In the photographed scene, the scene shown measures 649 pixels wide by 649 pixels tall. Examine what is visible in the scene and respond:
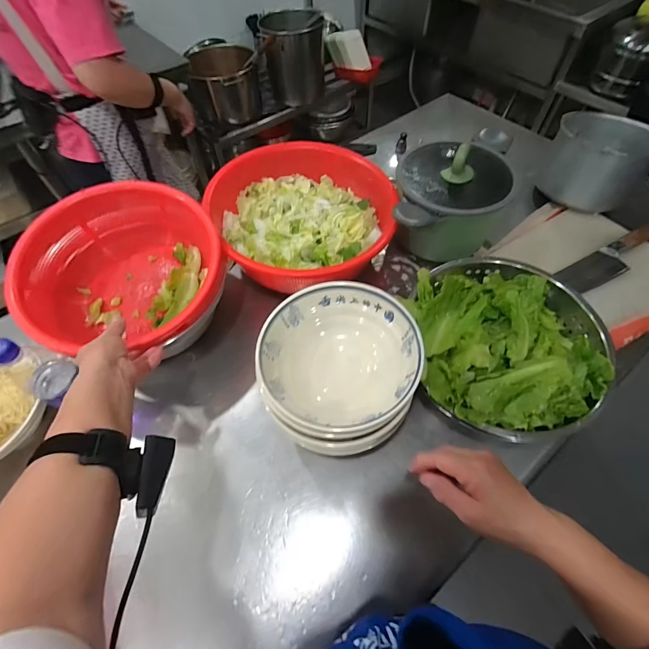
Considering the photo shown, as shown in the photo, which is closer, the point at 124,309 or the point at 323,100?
the point at 124,309

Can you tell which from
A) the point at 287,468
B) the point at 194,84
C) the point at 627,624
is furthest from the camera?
the point at 194,84

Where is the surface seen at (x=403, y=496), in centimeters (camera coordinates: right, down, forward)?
(11.5, 25.2, 50.1)

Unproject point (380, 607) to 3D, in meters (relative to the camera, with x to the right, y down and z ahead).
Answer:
(0.074, 0.370, 0.449)

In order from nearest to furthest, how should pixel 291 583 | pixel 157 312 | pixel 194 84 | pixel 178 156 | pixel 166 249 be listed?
1. pixel 291 583
2. pixel 157 312
3. pixel 166 249
4. pixel 194 84
5. pixel 178 156

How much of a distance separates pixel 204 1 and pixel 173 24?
213mm

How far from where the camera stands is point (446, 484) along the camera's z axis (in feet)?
1.109

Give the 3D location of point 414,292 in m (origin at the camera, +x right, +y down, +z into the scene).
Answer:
(0.150, -0.053, 0.572)

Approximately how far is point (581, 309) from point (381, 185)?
1.446 ft

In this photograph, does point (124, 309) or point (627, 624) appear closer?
point (627, 624)

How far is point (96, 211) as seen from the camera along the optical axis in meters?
0.633

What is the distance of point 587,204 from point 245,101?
164.5 centimetres

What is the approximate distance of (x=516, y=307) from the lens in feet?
1.767

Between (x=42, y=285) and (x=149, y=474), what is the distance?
458 millimetres

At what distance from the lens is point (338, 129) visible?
228.6 cm

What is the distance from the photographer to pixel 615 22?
152.0 cm

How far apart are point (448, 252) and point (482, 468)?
0.523 meters

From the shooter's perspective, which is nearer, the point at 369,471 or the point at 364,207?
the point at 369,471

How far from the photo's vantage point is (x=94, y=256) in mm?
667

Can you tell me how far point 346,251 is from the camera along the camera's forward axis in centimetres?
66.6

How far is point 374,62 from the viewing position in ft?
6.509

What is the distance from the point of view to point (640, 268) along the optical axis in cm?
68.9

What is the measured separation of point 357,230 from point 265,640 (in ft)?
2.150
